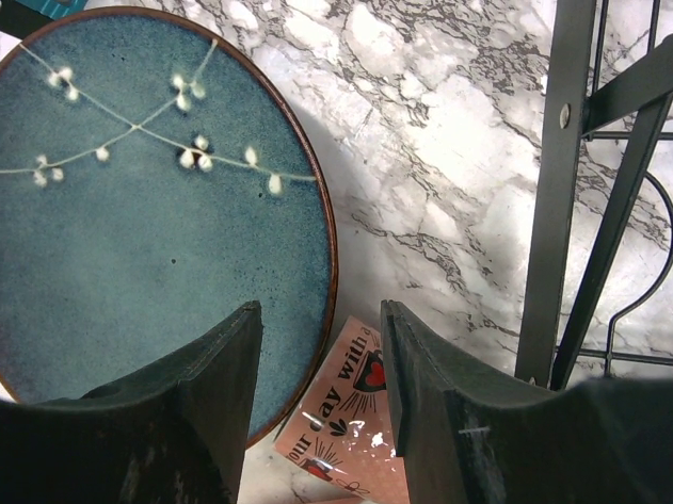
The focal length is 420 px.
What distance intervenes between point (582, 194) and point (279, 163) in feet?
0.453

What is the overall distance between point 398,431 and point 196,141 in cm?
14.8

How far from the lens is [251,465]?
9.79 inches

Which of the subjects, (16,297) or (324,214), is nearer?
(324,214)

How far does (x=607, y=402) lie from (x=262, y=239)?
16.3cm

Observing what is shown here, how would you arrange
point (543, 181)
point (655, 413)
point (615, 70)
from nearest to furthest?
point (655, 413), point (543, 181), point (615, 70)

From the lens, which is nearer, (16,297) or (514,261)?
(514,261)

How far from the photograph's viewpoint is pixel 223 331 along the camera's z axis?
11.2 centimetres

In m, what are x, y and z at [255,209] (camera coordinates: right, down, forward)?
(-0.036, -0.019, 0.184)

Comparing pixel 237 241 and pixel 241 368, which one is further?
pixel 237 241

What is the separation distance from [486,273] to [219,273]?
12.9 centimetres

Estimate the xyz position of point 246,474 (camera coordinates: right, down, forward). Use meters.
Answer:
(-0.054, 0.135, 0.250)

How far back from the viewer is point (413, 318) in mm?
123

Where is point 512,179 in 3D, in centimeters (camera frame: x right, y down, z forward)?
(8.3, -3.4, 19.7)

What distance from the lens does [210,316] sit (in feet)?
0.658

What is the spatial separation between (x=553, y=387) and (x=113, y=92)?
21.9 cm

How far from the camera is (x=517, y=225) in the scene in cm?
19.9

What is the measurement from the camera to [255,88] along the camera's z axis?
166 mm

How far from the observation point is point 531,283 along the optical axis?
0.542ft

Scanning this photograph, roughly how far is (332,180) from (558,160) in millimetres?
110

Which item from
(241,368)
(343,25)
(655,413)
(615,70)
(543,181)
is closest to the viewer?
(655,413)

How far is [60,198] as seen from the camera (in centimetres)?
21.5

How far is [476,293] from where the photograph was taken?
0.206 m
